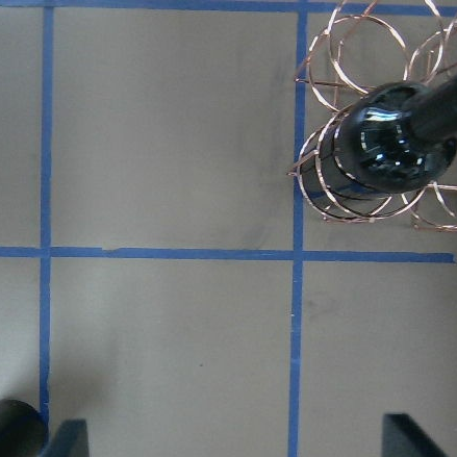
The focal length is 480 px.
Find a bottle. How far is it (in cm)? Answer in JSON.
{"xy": [394, 143], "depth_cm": 29.1}
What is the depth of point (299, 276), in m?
0.473
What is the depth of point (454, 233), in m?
0.474
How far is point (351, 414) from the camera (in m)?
0.478
